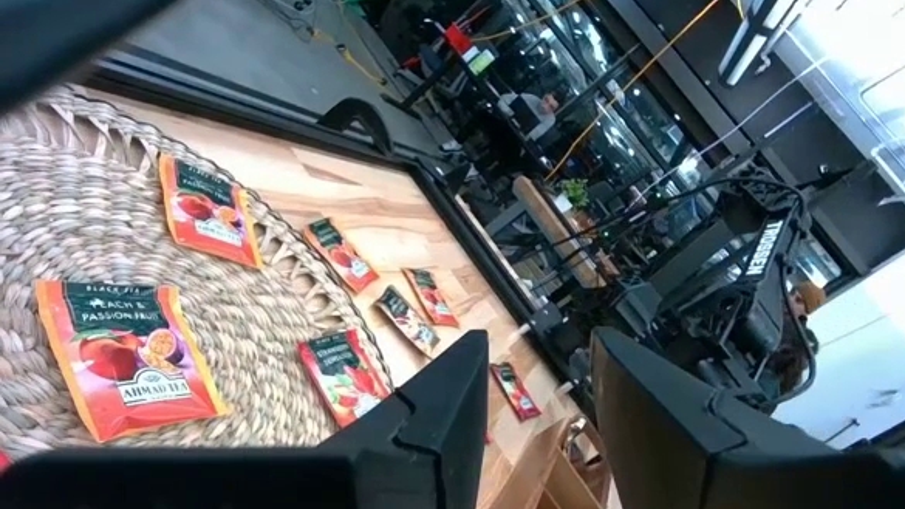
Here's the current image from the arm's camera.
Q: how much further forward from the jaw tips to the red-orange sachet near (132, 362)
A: approximately 9.6 cm
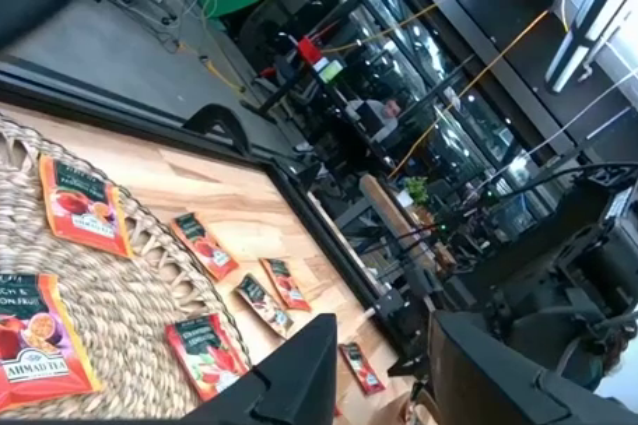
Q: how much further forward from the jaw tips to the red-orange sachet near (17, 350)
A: approximately 9.4 cm
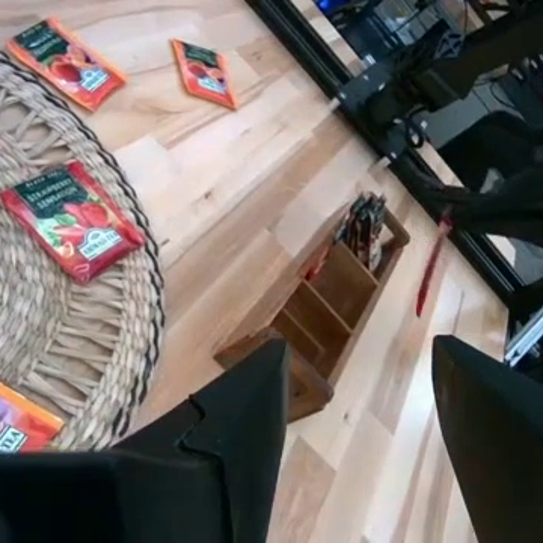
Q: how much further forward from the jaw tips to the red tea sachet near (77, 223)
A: approximately 22.2 cm
